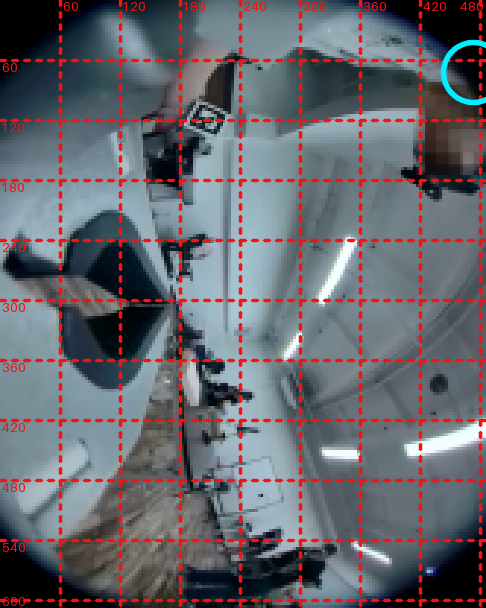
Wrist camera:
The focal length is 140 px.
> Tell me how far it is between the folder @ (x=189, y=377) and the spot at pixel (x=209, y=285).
2.97 meters
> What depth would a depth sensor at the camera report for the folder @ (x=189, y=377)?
0.75 meters
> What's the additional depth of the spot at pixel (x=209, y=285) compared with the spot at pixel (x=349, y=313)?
1.14 meters
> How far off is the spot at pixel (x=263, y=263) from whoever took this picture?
3.38 meters
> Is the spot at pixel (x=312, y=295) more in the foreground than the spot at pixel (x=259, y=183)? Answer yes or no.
No
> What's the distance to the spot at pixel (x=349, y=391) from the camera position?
2.38 meters
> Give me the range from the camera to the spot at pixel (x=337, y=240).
2.31 meters
